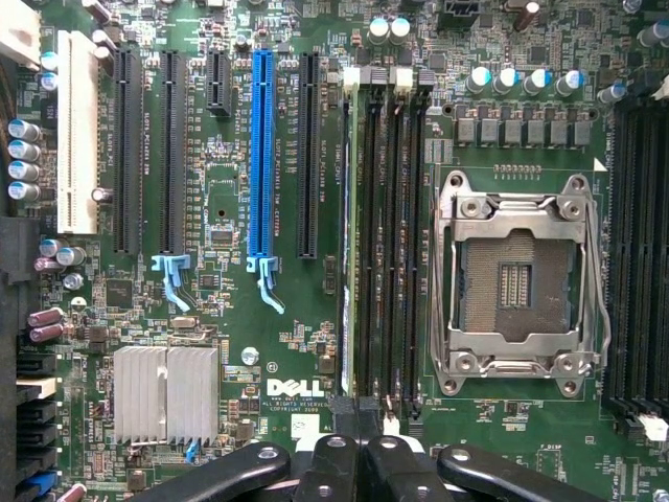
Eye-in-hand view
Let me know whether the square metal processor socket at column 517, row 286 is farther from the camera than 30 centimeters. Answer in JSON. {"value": false}
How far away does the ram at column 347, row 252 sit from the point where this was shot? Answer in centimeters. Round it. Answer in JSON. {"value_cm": 19}
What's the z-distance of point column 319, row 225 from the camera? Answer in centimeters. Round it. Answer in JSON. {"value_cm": 19}
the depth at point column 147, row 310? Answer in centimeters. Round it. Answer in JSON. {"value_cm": 19}
